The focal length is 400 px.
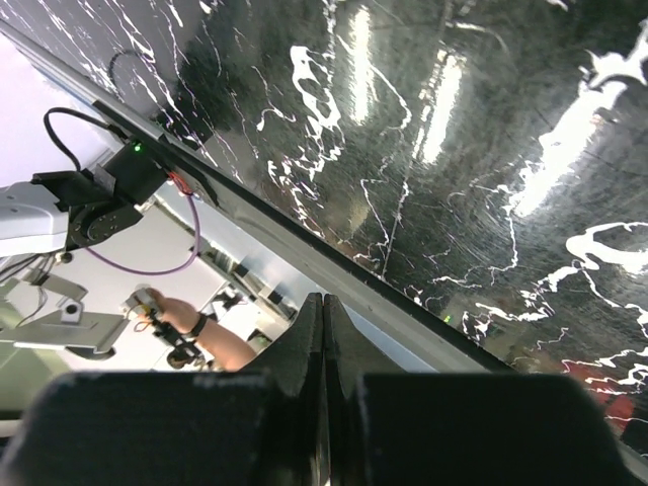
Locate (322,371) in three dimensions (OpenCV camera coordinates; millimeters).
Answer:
(-1, 29, 93)

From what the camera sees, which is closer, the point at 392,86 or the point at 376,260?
the point at 392,86

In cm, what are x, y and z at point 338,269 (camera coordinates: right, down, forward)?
(1.0, 2.2, 39.0)

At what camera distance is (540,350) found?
0.239 metres

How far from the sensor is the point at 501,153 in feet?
0.433

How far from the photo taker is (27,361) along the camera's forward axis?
8.232ft

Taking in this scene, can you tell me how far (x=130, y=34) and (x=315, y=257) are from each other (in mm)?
244

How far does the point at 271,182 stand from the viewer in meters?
0.314

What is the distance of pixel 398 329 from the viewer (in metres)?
0.416

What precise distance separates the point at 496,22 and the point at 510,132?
35 mm

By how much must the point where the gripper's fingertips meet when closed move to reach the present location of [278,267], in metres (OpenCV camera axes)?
(-0.074, 0.012, 0.463)

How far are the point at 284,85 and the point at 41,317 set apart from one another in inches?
44.18

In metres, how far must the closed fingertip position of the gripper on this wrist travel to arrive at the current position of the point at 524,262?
0.093

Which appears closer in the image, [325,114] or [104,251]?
[325,114]

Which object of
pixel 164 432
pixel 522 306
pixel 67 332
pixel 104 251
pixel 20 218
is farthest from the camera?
pixel 104 251

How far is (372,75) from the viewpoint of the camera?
0.468 ft

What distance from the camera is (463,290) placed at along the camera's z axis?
241mm

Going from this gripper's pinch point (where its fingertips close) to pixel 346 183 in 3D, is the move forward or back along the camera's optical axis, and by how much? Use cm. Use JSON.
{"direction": "forward", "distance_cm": 7.9}

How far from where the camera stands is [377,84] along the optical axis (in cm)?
14.4

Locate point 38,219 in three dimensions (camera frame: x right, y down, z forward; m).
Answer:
(-0.285, -0.028, 0.387)

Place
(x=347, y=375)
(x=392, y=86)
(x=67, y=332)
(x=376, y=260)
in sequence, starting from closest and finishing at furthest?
(x=347, y=375) → (x=392, y=86) → (x=376, y=260) → (x=67, y=332)

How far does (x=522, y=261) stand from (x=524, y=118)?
3.12 inches

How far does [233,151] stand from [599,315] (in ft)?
0.861

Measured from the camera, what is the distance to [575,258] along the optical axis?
0.150 meters

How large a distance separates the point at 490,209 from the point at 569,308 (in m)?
0.065

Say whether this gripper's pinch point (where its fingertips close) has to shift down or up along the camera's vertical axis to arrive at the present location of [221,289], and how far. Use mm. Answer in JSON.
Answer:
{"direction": "down", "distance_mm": 237}

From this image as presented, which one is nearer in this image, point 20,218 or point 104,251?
point 20,218
